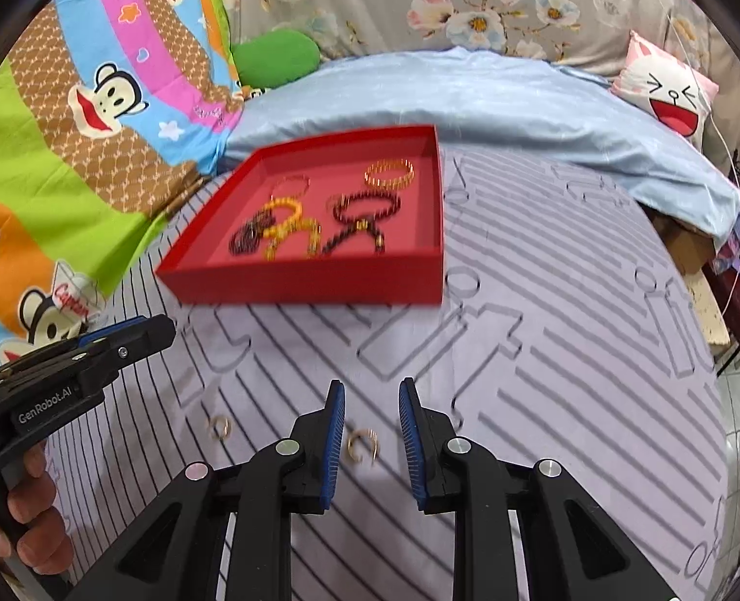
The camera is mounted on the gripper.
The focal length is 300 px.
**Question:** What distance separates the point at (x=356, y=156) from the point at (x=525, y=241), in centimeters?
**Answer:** approximately 23.7 cm

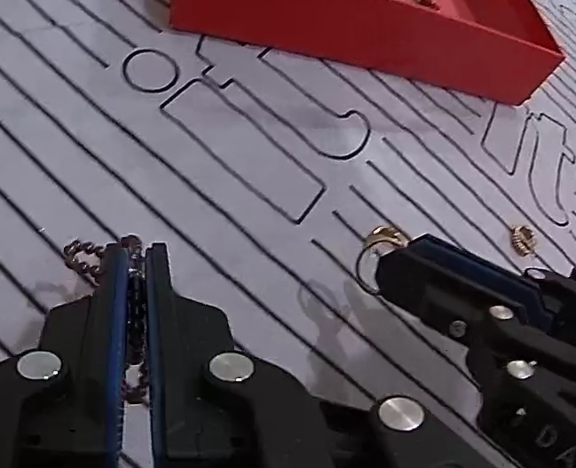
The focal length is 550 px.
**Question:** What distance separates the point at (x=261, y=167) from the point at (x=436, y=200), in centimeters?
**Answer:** approximately 9.5 cm

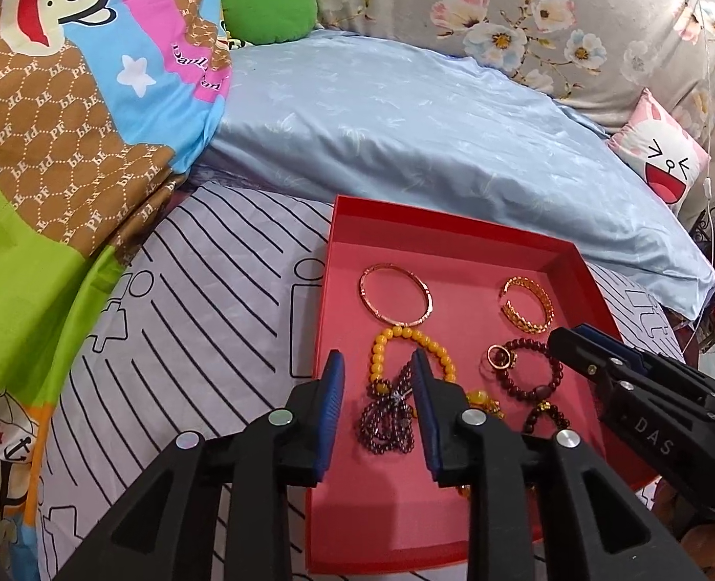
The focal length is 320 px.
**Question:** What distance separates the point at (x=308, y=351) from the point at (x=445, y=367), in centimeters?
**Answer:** approximately 9.3 cm

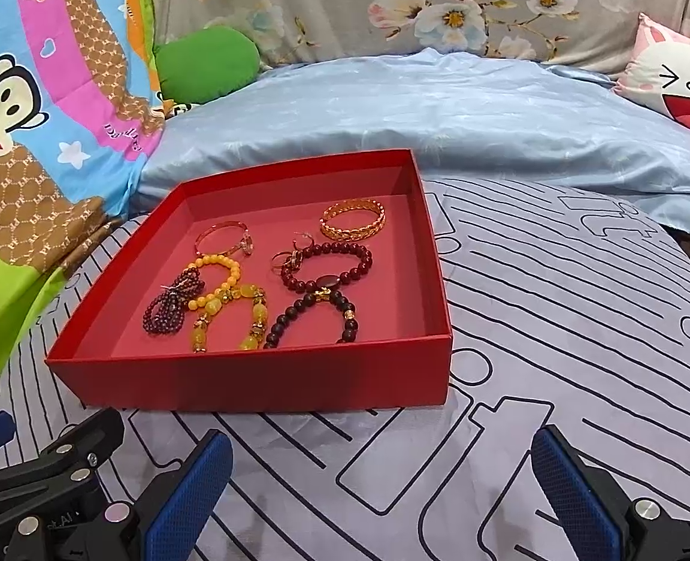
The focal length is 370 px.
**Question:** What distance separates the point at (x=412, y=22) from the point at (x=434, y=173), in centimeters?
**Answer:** approximately 84.4 cm

